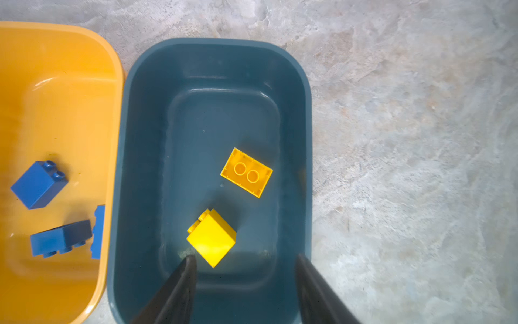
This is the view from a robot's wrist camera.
Is the Euclidean distance from the gripper fingertips to the small blue plastic brick located at <69, 235> at most 10 cm? Write 1 for yes and 0 for no. 0
Compared with the yellow brick located at <211, 238>, which side is the small blue plastic brick located at <69, 235> on in the image, left or right? Left.
